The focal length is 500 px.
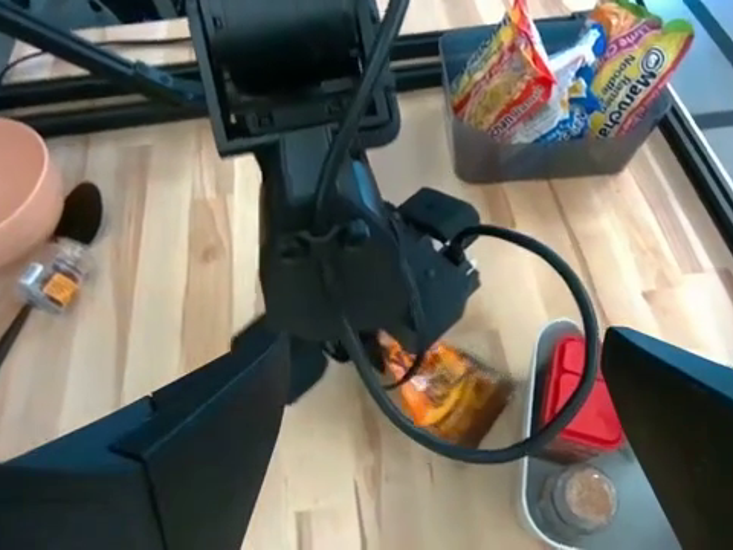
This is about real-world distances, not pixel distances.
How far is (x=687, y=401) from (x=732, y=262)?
443 mm

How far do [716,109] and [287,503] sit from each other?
1.993 m

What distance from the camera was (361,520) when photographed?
1.145 feet

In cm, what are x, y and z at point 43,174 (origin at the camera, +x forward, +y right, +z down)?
(43.3, -26.6, -8.3)

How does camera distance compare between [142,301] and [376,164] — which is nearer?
[142,301]

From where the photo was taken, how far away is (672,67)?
0.401m

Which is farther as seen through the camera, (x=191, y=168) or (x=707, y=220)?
(x=191, y=168)

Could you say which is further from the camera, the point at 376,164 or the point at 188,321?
the point at 376,164

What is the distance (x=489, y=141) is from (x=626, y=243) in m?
0.158

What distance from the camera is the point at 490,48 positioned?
0.453m

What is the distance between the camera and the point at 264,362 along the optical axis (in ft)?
0.305

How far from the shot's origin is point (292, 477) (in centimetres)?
36.8

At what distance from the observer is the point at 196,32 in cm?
21.2

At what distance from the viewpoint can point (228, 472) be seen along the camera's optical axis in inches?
3.17

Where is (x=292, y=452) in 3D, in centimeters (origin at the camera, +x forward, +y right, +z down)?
(37.6, -5.4, 13.2)

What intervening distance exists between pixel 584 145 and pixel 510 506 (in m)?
0.318

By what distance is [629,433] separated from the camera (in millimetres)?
93

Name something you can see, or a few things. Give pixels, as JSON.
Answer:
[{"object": "red-lidded jar", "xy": [567, 384]}]
